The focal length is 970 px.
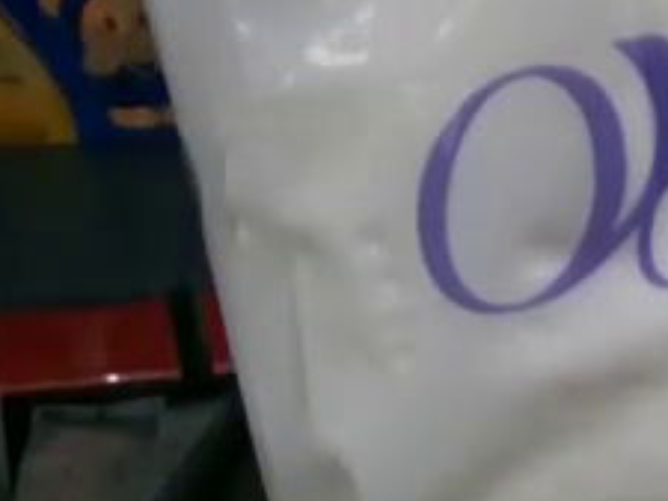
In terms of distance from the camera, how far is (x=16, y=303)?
0.495 metres

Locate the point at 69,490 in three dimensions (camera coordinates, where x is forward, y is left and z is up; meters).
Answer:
(0.875, 0.218, -0.205)

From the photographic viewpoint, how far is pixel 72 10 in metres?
0.527

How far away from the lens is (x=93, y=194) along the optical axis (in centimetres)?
55.4

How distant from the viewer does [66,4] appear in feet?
1.722

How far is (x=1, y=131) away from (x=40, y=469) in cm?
40.5

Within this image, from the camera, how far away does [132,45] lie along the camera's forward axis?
53.7 centimetres

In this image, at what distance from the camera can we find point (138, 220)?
1.751 feet

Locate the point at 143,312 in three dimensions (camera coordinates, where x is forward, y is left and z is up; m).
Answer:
(0.491, 0.087, -0.031)

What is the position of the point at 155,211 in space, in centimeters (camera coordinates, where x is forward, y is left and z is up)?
(53.7, 8.8, 1.8)

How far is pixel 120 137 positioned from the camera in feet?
1.902

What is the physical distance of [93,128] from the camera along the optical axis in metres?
0.579

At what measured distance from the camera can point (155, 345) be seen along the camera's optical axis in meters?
0.497
